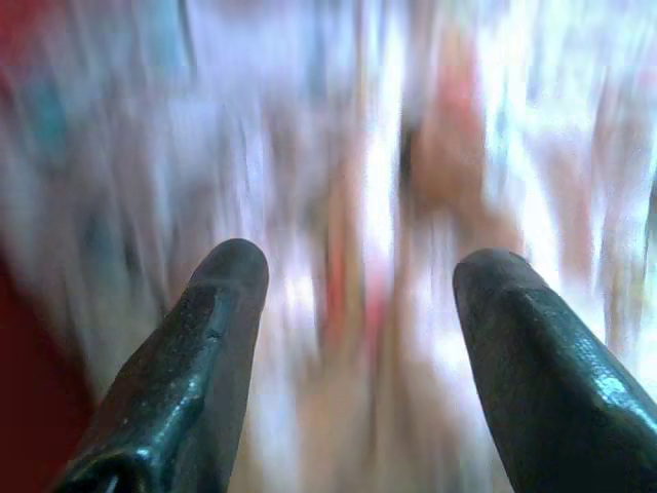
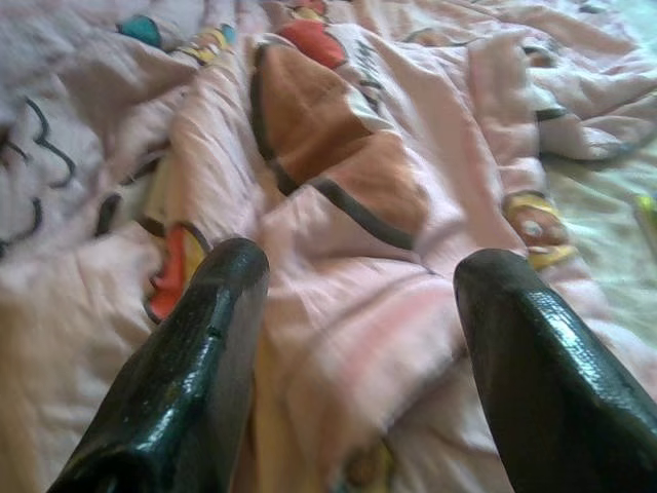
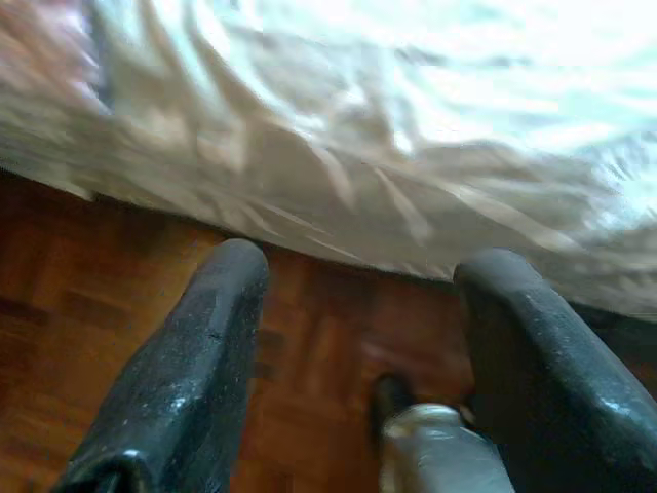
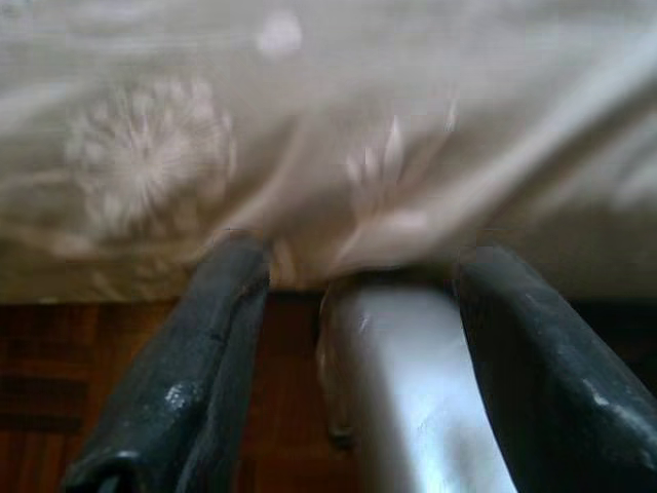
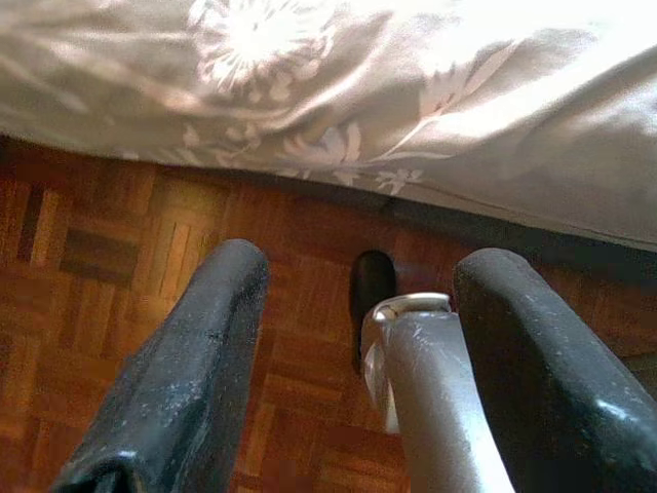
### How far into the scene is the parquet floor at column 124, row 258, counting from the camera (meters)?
That's 0.702 metres.

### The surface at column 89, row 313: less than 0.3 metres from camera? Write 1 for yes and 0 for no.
0

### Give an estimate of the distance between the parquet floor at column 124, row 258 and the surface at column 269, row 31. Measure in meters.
0.570 metres

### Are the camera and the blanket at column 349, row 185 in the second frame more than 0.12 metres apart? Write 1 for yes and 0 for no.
1

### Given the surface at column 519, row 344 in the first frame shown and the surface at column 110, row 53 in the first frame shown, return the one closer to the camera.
The surface at column 519, row 344 in the first frame shown, it seems.

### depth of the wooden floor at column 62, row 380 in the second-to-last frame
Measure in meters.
Estimated at 0.864 metres.

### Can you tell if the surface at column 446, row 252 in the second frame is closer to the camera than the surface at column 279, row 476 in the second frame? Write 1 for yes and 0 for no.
0

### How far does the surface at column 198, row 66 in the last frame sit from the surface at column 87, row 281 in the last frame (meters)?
approx 0.587 metres

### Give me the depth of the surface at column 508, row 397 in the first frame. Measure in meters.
0.072 metres from the camera.

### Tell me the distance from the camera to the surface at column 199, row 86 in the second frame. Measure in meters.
Maybe 0.269 metres.

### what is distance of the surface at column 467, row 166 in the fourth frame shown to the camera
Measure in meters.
I'd estimate 0.196 metres.

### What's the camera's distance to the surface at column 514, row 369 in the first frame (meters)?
Somewhere near 0.070 metres.

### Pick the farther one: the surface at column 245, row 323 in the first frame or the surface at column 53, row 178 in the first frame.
The surface at column 53, row 178 in the first frame, it's more distant.

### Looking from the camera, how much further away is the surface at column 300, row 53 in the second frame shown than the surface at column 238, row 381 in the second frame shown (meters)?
0.224 metres farther.

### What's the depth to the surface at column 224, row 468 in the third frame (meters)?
Its depth is about 0.069 metres.

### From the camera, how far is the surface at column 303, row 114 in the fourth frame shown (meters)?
The camera is 0.195 metres from the surface at column 303, row 114 in the fourth frame shown.

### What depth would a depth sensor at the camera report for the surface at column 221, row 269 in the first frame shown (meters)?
Maybe 0.085 metres.

